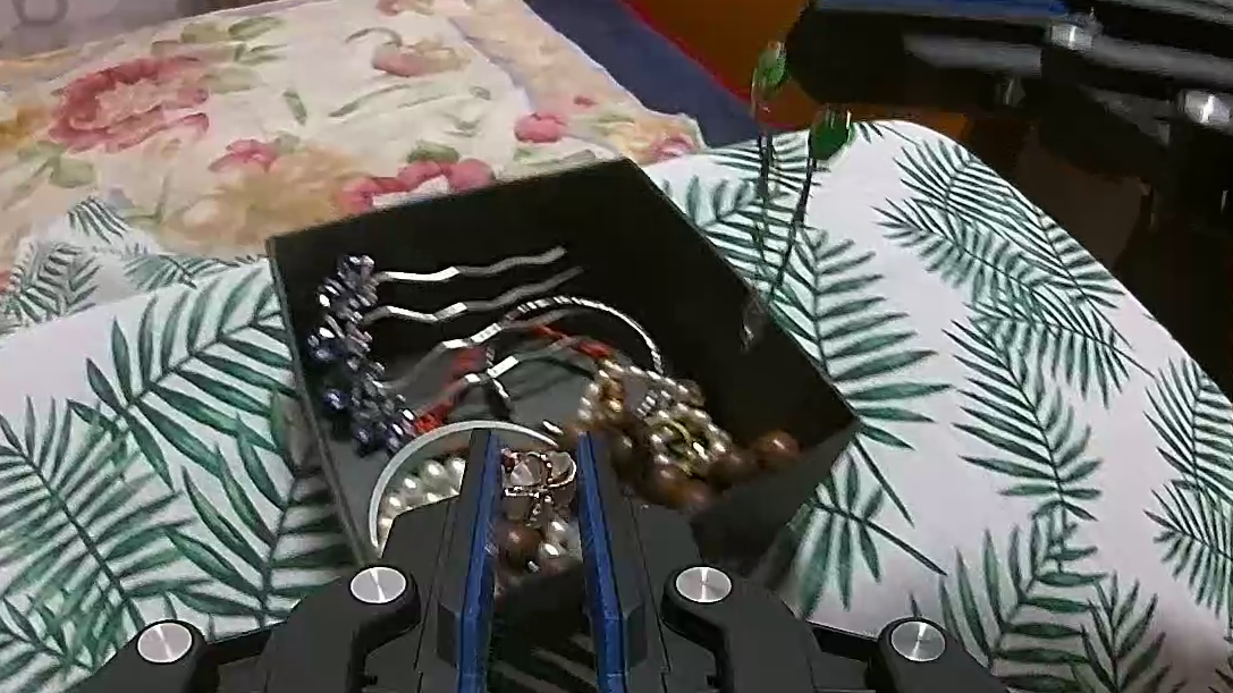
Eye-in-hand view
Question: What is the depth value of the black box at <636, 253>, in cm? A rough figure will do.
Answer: 25 cm

